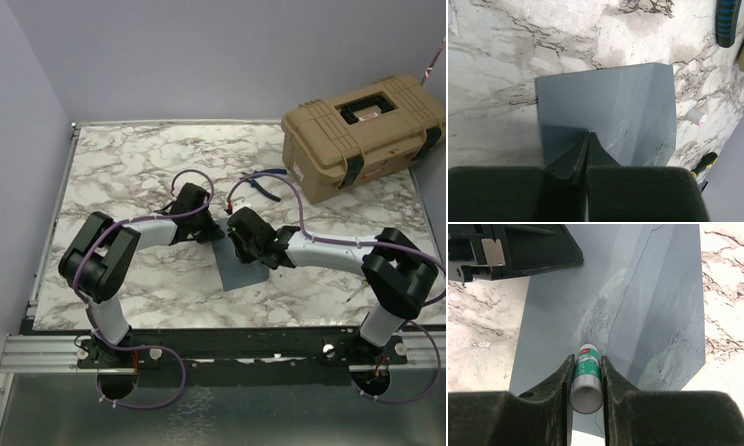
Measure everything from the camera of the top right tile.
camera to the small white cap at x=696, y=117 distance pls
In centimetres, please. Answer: ~26.3 cm
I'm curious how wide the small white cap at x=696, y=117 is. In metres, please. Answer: ~0.026 m
